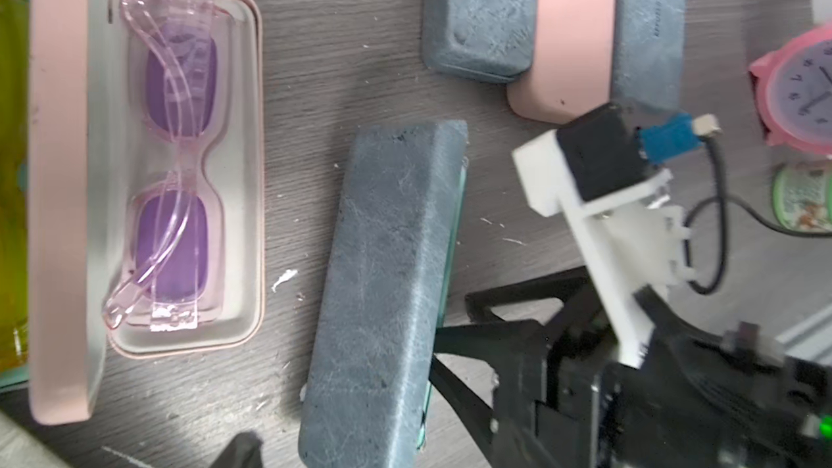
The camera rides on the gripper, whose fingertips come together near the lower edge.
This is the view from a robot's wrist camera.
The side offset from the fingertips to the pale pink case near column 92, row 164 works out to 3.5 inches left.
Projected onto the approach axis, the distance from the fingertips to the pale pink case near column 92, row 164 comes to 2.7 inches.
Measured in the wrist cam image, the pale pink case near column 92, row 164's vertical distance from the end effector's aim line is 1.4 inches up.
